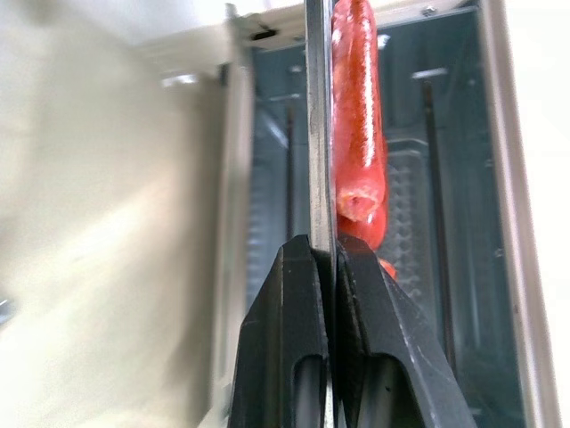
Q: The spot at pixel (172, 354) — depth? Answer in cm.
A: About 20.5 centimetres
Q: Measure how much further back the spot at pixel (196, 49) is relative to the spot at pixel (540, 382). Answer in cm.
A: About 9.5 centimetres
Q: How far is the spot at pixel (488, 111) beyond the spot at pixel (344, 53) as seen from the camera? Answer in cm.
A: About 7.0 centimetres
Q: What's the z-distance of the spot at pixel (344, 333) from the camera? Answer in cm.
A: About 6.4 centimetres
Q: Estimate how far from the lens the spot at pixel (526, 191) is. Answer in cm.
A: About 16.0 centimetres
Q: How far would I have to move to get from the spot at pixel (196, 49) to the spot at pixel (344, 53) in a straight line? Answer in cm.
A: About 17.0 centimetres
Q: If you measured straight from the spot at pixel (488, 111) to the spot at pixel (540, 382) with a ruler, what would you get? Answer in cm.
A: About 13.0 centimetres
